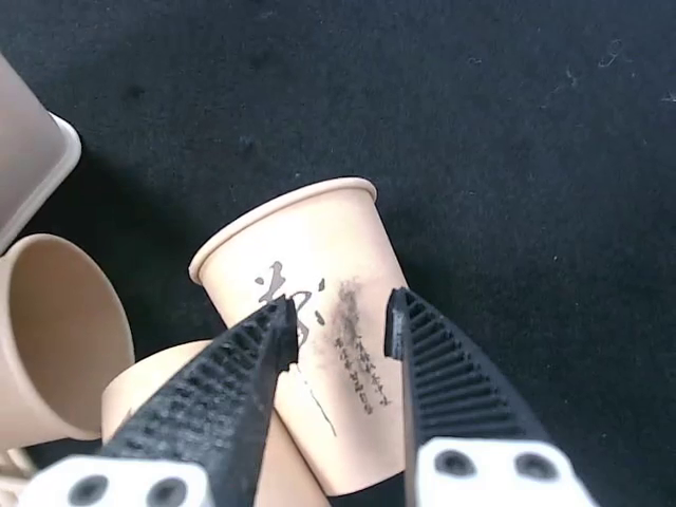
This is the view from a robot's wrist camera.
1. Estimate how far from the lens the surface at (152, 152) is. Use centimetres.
23.2
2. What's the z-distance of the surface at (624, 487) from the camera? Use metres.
0.173
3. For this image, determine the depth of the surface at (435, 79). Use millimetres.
230
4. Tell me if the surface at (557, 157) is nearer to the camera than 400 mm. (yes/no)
yes
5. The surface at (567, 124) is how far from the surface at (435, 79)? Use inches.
2.5
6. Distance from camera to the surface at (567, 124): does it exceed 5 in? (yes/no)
yes
